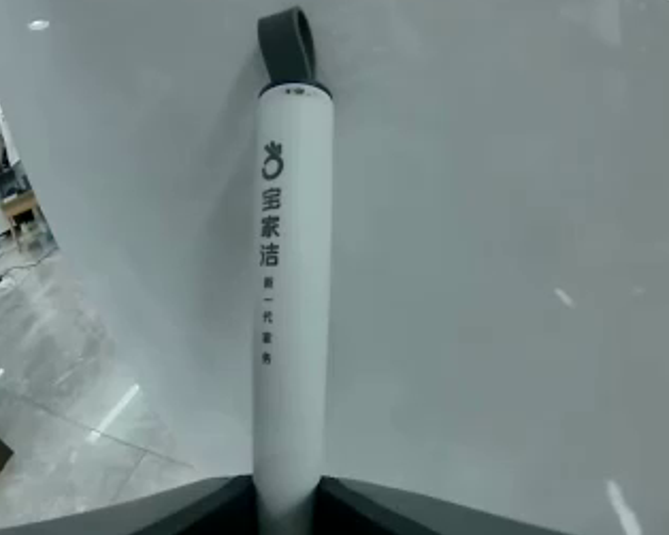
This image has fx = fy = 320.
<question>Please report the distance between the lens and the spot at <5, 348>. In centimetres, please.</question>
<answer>71.9</answer>
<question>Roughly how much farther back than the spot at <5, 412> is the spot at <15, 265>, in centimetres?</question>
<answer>115.9</answer>
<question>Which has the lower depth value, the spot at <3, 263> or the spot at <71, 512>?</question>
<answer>spot at <71, 512></answer>
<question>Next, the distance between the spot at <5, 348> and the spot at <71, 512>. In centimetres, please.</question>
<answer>82.6</answer>
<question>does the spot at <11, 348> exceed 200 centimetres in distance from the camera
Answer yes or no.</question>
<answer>no</answer>
